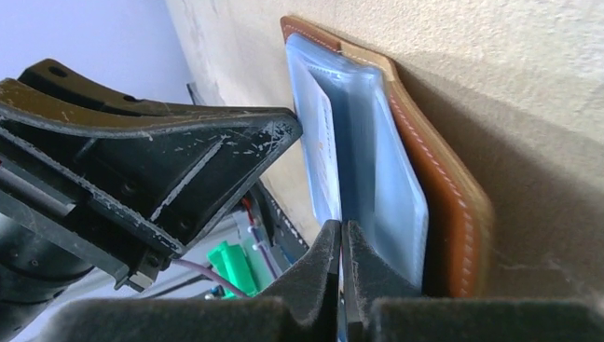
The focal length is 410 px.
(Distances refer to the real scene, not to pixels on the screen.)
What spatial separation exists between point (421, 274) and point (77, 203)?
14.1cm

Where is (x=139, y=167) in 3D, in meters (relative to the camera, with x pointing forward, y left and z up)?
(0.186, 0.071, 0.001)

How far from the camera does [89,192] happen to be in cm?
17.8

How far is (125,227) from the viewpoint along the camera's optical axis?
0.186 m

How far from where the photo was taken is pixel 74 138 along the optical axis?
175 millimetres

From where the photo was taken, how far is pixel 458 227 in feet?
0.301

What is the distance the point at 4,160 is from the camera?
0.535 feet

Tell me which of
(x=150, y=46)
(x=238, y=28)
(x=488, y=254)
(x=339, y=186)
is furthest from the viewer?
(x=150, y=46)

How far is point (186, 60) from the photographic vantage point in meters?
0.665

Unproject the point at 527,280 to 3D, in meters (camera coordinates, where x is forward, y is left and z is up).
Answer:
(0.099, -0.059, -0.029)

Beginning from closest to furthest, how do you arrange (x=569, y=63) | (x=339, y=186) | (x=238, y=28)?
(x=569, y=63) < (x=339, y=186) < (x=238, y=28)

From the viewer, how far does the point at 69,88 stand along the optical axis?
0.190 m

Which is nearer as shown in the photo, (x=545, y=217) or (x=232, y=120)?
(x=545, y=217)

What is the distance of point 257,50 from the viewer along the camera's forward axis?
25.8 cm

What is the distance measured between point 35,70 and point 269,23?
4.23 inches

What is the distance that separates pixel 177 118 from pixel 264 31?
80 millimetres

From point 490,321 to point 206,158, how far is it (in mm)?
167

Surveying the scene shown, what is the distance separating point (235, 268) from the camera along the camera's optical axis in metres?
0.924

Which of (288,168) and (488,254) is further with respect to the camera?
(288,168)

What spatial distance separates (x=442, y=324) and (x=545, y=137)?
65 mm

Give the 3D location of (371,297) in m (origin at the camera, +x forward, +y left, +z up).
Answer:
(0.076, -0.013, -0.024)

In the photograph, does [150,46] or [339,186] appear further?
[150,46]

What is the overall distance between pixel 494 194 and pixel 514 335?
0.256ft
